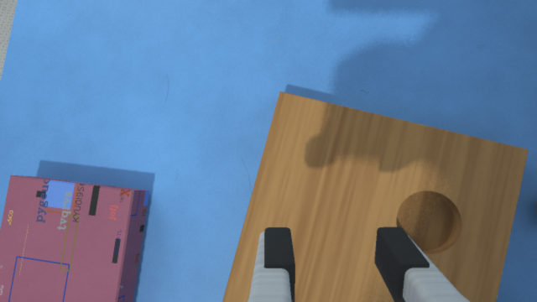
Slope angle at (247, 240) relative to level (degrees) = 0
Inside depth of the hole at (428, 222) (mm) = 10
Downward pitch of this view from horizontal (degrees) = 81
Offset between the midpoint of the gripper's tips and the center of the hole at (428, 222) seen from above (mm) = 47
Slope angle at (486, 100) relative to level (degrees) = 0
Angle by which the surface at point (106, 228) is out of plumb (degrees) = 90
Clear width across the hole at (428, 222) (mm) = 29
